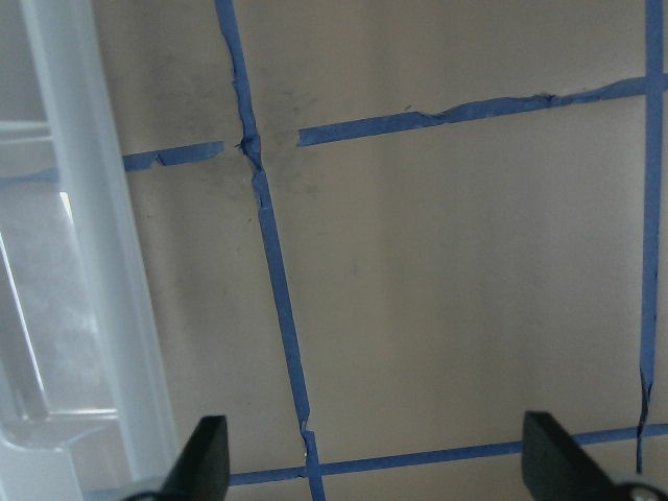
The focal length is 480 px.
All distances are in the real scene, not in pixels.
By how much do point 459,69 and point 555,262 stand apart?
13.8 centimetres

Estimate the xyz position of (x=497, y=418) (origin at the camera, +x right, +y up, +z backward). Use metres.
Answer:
(0.113, -0.123, -0.348)

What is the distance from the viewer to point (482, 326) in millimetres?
328

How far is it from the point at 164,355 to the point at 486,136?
25.9 cm

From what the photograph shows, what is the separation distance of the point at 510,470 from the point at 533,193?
0.685ft

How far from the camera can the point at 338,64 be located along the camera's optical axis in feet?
0.93

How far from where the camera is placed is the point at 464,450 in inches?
14.00

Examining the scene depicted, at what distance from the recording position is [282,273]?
31.9 cm

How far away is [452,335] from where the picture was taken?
0.33m

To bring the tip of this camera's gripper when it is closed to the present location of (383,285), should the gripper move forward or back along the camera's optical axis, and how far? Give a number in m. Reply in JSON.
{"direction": "forward", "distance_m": 0.161}

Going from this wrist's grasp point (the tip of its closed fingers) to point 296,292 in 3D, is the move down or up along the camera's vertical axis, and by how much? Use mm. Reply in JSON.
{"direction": "up", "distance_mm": 30}

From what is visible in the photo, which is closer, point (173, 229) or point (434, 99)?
point (434, 99)

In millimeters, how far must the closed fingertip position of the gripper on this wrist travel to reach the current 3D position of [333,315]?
169

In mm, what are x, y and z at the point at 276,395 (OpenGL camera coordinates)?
(-46, -106, -345)

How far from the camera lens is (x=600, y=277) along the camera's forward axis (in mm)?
318

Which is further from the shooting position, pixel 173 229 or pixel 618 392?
pixel 618 392

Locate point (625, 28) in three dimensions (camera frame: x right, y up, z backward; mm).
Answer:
(165, 126, -276)

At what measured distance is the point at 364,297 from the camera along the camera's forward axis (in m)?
0.32

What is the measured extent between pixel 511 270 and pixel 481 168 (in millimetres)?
71

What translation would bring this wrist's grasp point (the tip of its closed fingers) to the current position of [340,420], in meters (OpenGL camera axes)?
(-0.010, -0.065, -0.190)

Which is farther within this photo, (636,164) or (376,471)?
(376,471)

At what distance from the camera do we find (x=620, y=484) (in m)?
0.11

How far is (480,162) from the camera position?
29.8cm

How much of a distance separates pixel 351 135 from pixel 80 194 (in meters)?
0.17

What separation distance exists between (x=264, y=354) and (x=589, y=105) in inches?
10.29
